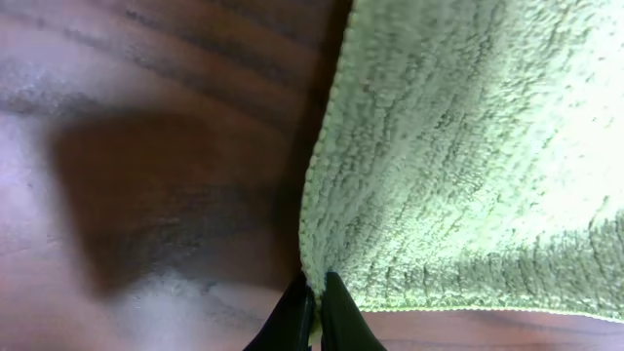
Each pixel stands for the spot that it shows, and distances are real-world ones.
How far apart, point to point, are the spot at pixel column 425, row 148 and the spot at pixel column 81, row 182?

8.1 centimeters

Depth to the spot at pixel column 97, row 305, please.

7.5 centimeters

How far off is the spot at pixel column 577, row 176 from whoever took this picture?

11.8 centimeters

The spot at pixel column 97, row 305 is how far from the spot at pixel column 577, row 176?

16.0 centimeters

